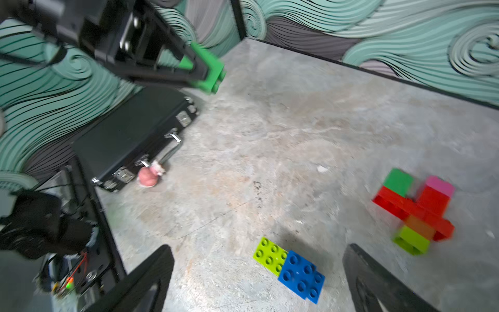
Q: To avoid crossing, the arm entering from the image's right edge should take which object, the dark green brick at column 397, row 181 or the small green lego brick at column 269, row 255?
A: the dark green brick
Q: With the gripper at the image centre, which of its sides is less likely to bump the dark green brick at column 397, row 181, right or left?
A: left
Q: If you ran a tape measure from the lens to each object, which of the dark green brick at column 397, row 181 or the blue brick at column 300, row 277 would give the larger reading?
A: the dark green brick
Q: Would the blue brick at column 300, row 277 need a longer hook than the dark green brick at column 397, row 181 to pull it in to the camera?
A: no
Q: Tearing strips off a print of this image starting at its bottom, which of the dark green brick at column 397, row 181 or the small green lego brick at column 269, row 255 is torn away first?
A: the small green lego brick
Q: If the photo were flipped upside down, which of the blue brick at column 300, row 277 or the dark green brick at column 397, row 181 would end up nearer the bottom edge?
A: the dark green brick
